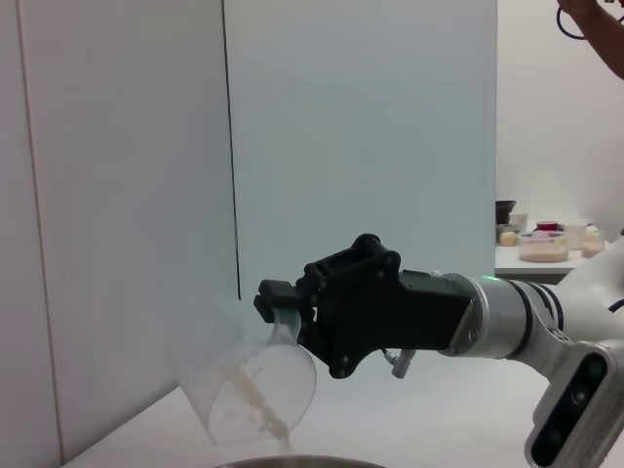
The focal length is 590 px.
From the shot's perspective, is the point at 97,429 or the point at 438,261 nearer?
the point at 97,429

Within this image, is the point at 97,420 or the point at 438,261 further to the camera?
the point at 438,261

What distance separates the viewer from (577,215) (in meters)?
2.442

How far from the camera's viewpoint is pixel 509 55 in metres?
2.415

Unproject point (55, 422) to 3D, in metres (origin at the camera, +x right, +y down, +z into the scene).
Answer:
(-0.247, 0.184, 0.592)

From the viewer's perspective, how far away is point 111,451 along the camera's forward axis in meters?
0.615

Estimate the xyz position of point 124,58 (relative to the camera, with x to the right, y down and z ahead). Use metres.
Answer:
(-0.206, -0.203, 0.680)

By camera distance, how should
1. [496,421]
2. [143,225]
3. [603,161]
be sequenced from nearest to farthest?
[496,421] < [143,225] < [603,161]

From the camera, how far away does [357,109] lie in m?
0.869

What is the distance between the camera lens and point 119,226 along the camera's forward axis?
26.63 inches

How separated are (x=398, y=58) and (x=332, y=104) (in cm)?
11.2

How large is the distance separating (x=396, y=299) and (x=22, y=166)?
37.7 cm

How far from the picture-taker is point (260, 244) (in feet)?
3.112

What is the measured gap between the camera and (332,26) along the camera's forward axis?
33.81 inches

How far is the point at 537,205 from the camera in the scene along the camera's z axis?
2481 millimetres

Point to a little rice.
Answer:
[264, 409]

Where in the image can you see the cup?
(233, 390)

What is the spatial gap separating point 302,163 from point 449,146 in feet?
0.717

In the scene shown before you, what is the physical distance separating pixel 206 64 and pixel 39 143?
1.139ft
